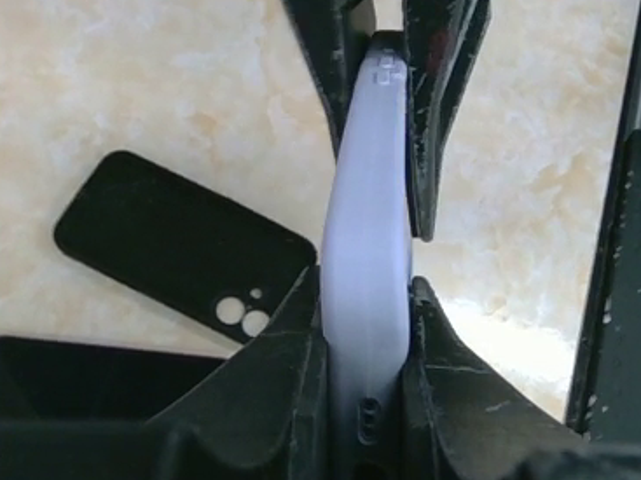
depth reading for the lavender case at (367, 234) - 11 centimetres
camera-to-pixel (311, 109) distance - 52 centimetres
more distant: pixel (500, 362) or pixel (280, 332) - pixel (500, 362)
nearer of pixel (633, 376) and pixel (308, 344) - pixel (308, 344)
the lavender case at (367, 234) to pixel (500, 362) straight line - 38 centimetres
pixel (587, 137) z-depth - 53 centimetres
